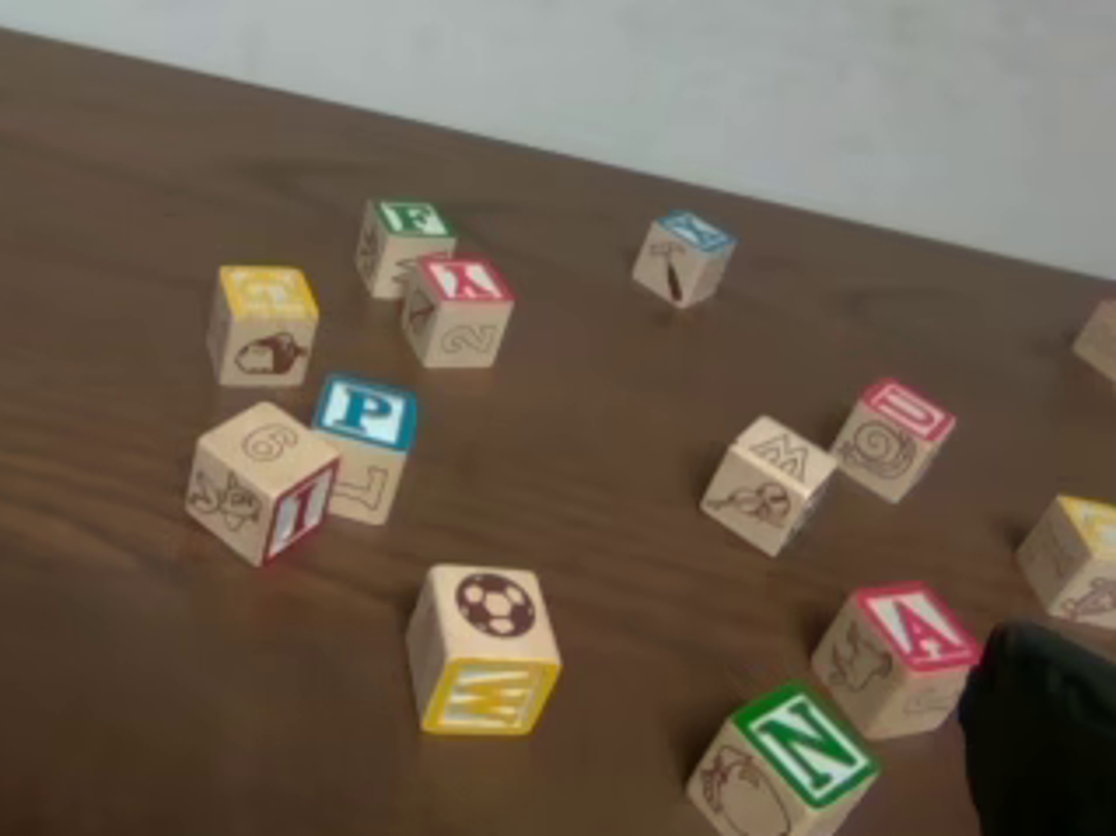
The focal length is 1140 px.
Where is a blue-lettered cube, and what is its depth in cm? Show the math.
Pixel: (369, 411)
Edges: (344, 514), (374, 384)
Size in pixels = √((374 - 344)² + (514 - 384)²) = 133 px
Real size ≈ 4.0 cm
Distance from the camera = focal length · real size / size in pixels = 1140 · 4.0 / 133 = 34.3 cm
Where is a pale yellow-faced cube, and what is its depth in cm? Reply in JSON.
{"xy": [1093, 561], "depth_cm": 37.2}
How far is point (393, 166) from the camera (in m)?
0.564
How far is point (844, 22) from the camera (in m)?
0.587
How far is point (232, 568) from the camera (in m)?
0.321
